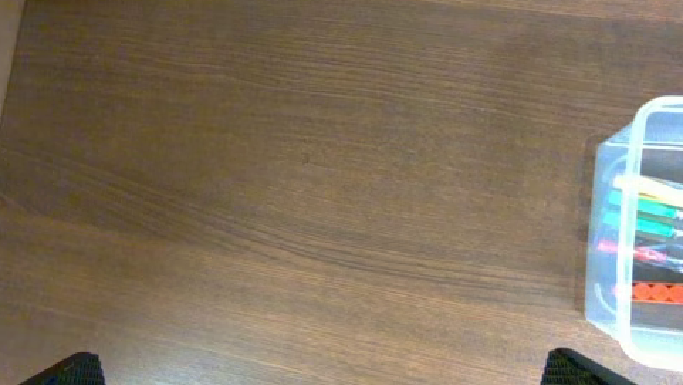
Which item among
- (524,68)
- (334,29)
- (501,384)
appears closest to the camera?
(501,384)

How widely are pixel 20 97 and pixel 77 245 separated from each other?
18.7 centimetres

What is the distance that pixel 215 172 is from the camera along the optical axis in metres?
0.471

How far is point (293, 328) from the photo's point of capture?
1.444 ft

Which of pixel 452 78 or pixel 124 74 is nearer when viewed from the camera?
pixel 452 78

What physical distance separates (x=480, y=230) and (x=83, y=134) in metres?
0.429

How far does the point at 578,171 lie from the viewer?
1.386 ft

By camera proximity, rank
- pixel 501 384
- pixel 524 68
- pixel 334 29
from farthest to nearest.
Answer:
pixel 334 29
pixel 524 68
pixel 501 384

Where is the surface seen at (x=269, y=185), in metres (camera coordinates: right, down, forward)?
(-0.073, -0.007, 0.462)

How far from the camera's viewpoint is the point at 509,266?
420mm

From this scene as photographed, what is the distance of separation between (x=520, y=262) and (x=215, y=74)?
1.163 feet

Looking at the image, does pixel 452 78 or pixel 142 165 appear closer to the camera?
pixel 452 78

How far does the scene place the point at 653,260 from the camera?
40.1 centimetres

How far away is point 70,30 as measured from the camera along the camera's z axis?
1.693 ft

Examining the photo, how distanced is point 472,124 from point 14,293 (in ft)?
1.687

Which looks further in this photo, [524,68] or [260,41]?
[260,41]

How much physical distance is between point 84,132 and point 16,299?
0.647 ft

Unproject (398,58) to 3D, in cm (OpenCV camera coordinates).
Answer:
(5.5, -13.0, 45.9)

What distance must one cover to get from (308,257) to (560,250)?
230 mm

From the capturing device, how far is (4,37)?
50.9 centimetres

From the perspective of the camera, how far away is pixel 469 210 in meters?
0.431

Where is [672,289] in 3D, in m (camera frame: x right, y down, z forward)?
(0.278, 0.081, 0.390)

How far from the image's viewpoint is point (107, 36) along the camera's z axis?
0.509 m
